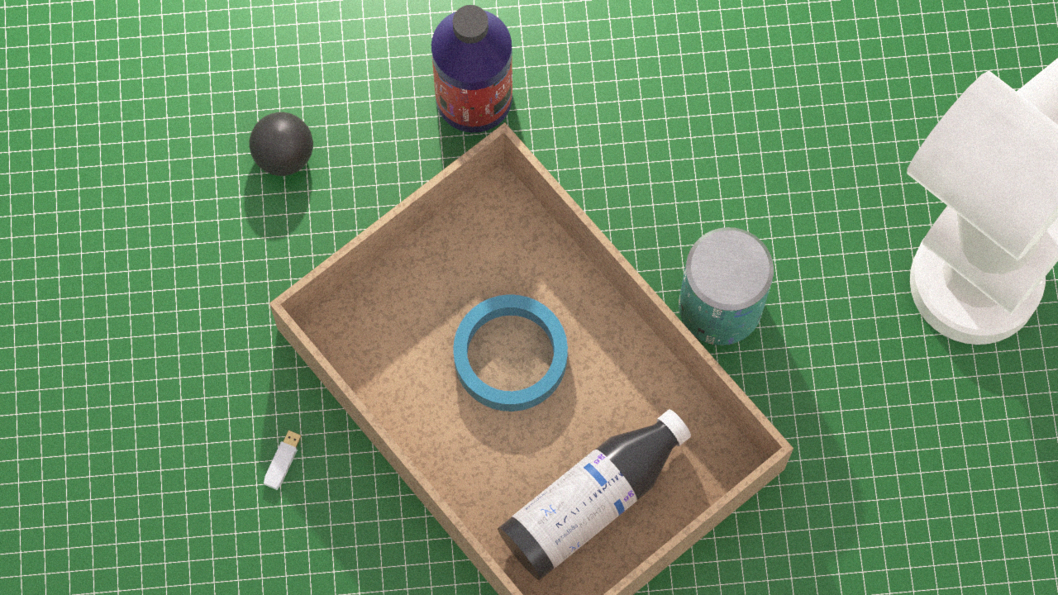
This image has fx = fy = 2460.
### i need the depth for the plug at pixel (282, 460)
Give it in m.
Its depth is about 2.12 m.

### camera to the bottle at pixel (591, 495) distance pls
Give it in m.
2.06 m, roughly.

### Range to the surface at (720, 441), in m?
It's 2.13 m away.

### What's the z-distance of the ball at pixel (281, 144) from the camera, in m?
About 2.16 m from the camera.

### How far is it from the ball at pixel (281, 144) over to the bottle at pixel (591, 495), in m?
I'd say 0.42 m.

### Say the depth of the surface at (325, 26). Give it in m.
The surface at (325, 26) sits about 2.26 m away.

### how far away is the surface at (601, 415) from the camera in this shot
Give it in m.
It's roughly 2.14 m from the lens.

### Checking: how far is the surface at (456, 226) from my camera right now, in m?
About 2.19 m from the camera.

